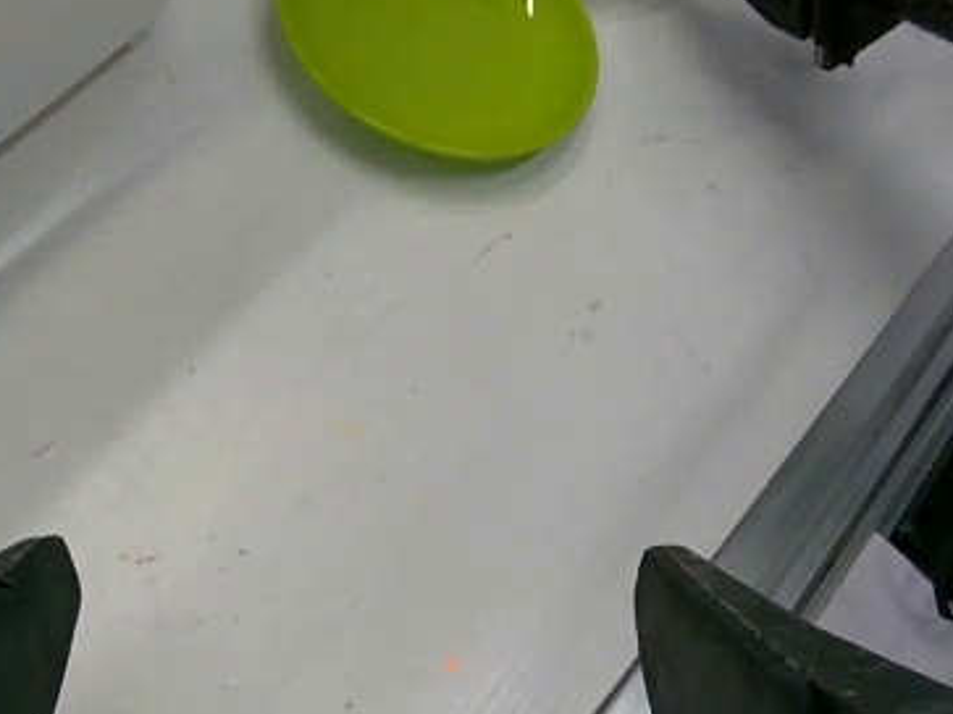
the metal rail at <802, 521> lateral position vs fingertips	18.2cm right
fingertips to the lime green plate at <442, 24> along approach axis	37.1cm
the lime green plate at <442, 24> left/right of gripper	right
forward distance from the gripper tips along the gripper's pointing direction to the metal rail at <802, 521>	17.6cm
